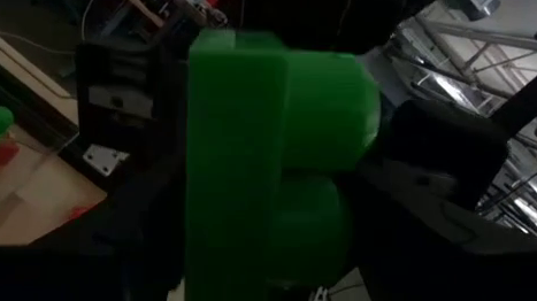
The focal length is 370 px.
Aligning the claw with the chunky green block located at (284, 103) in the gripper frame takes 0.1 centimeters to the right and 3.1 centimeters up.
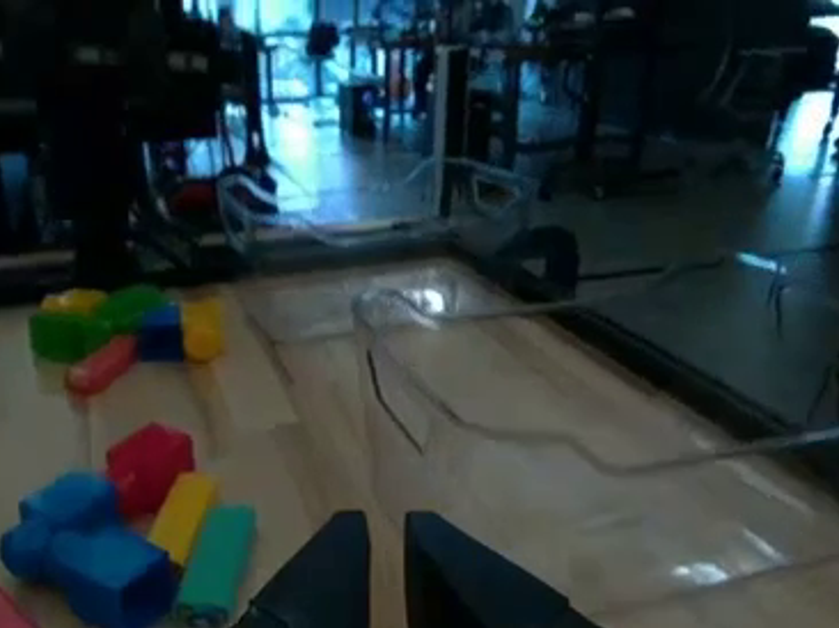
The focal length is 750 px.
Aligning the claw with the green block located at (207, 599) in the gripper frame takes 5.9 centimeters to the left and 13.4 centimeters down.
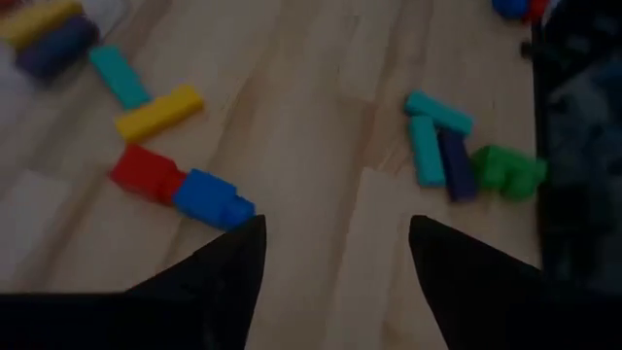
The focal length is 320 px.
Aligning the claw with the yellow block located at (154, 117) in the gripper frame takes 15.1 centimeters to the left and 1.1 centimeters up.
